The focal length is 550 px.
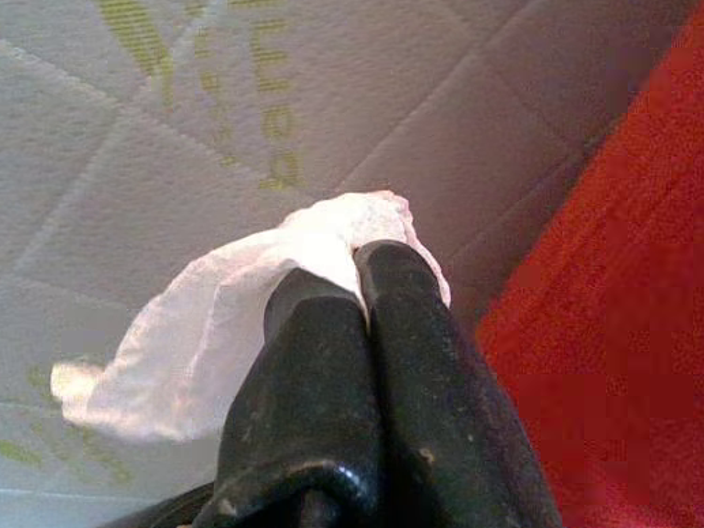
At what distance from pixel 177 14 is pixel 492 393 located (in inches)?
7.10

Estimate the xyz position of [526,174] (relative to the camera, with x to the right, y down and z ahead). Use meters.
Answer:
(0.094, -0.048, 0.300)

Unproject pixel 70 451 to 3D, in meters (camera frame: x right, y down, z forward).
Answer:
(-0.204, 0.135, 0.388)

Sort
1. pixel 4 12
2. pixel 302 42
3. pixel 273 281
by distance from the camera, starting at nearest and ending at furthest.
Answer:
pixel 273 281
pixel 4 12
pixel 302 42

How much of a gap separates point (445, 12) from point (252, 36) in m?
0.077

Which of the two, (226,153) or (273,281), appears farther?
(226,153)

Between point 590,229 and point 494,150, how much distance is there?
9.7 centimetres

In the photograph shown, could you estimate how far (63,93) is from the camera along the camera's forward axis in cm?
19.7

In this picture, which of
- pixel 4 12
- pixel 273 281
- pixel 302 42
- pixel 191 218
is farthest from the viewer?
pixel 191 218

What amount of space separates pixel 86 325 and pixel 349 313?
26.6 centimetres

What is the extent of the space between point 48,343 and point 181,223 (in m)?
0.112

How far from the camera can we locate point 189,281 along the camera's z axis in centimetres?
9.7

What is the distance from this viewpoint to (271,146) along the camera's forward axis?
23.9 cm

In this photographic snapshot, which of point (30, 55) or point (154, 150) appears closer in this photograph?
point (30, 55)

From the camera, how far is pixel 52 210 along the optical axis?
0.760ft

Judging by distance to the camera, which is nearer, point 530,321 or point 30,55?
point 30,55

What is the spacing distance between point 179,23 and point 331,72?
0.201 ft

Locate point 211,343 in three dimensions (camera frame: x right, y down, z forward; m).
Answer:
(-0.026, 0.015, 0.100)

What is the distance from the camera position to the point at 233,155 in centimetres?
23.7

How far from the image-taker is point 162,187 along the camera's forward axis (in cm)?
23.9

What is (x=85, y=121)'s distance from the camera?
8.15 inches

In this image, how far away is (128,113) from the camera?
0.210 metres

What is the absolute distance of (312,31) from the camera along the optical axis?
0.681ft
